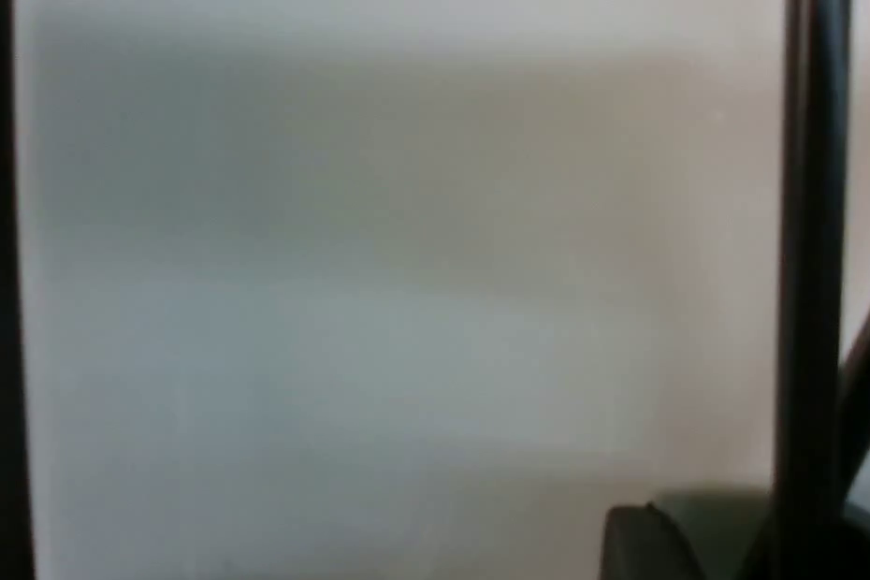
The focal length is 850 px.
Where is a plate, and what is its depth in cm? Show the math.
Location: (368, 327)
Edge pixels: (24, 336), (774, 336)
Size in the image = 774 - 24 = 750 px
Real size ≈ 10.7 cm
Distance = focal length · real size / size in the image = 850 · 10.7 / 750 = 12.1 cm
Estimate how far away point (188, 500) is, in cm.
13.8
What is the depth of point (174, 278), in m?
0.121
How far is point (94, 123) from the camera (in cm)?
11.3
